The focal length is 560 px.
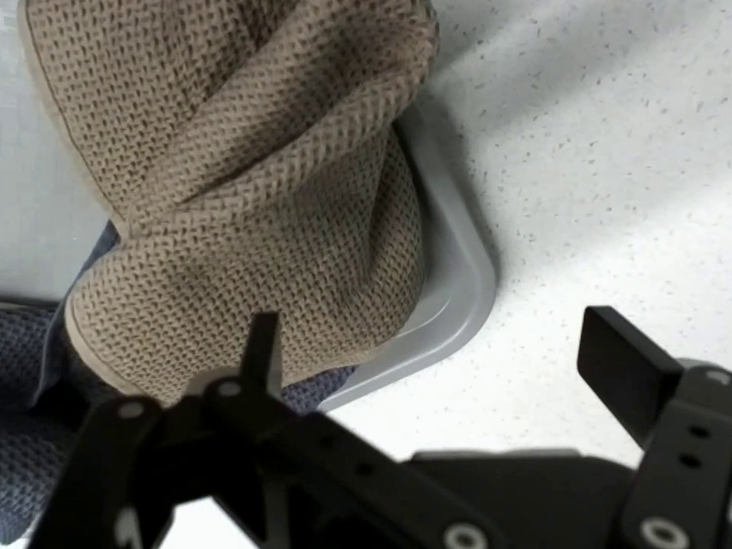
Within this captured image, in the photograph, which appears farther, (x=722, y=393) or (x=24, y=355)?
(x=24, y=355)

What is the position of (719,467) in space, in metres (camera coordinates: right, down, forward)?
(0.051, 0.028, 0.085)

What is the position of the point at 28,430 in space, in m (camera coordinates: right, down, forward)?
(-0.173, 0.080, 0.275)

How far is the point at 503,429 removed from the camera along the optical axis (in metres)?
0.429

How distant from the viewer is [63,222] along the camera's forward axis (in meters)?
0.276

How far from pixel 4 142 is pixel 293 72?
159 millimetres

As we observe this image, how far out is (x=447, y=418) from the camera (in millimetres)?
413

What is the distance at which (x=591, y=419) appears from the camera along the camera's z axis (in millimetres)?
436

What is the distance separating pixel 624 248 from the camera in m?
0.345

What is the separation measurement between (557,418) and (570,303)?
0.112 metres

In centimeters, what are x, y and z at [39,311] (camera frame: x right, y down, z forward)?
(-17.9, 2.0, 29.4)

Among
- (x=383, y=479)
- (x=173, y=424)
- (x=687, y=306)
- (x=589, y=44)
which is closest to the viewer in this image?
(x=383, y=479)

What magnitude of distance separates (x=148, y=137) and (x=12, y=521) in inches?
8.13

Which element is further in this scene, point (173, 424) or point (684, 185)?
point (684, 185)

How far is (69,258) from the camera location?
0.289m

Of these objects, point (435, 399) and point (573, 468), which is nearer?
point (573, 468)

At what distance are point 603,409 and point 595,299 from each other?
0.112m

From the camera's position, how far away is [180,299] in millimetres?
209

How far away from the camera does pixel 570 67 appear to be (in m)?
0.276

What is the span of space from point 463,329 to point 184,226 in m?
0.198

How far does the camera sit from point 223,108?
0.628 ft

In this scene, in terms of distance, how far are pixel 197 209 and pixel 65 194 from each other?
119 millimetres

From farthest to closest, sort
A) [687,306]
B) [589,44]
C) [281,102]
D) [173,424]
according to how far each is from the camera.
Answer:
[687,306]
[589,44]
[281,102]
[173,424]
